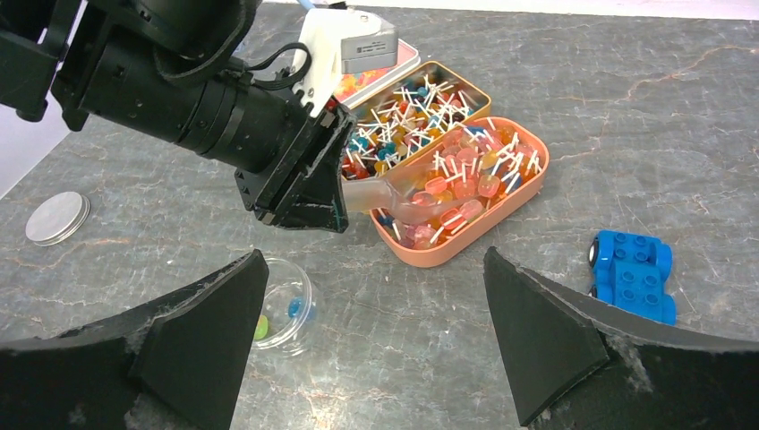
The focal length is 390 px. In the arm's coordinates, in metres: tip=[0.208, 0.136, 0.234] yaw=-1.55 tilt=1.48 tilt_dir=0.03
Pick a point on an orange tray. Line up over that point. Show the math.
Orange tray: at (430, 257)
Where the gripper would land: (429, 380)
Error right in the image ~ 0.012 m
Error up in the image ~ 0.102 m
Image right, in the arm's axes = (cos(yaw), sin(yaw)) = (cos(-1.55), sin(-1.55)) = (0.021, -1.000)
Image up, in the arm's axes = (-sin(yaw), cos(yaw)) = (1.000, 0.021)
Move = error right * image right + error up * image up = 0.012 * (0.021, -1.000) + 0.102 * (1.000, 0.021) = (0.102, -0.010) m
Goal = tip + move = (0.208, 0.136) + (0.102, -0.010) = (0.310, 0.126) m
Distance to move = sqrt(0.102**2 + (-0.010)**2) = 0.102 m
Lined up to begin with (within 0.02 m)? 0.102 >= 0.02, so no
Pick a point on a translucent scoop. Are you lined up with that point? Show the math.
Translucent scoop: at (383, 192)
Where the gripper would land: (429, 380)
Error right in the image ~ -0.024 m
Error up in the image ~ 0.153 m
Image right, in the arm's axes = (cos(yaw), sin(yaw)) = (cos(-1.55), sin(-1.55)) = (0.021, -1.000)
Image up, in the arm's axes = (-sin(yaw), cos(yaw)) = (1.000, 0.021)
Move = error right * image right + error up * image up = -0.024 * (0.021, -1.000) + 0.153 * (1.000, 0.021) = (0.152, 0.027) m
Goal = tip + move = (0.208, 0.136) + (0.152, 0.027) = (0.360, 0.163) m
Distance to move = sqrt(0.152**2 + 0.027**2) = 0.154 m
Lined up (within 0.02 m)? 0.154 >= 0.02, so no
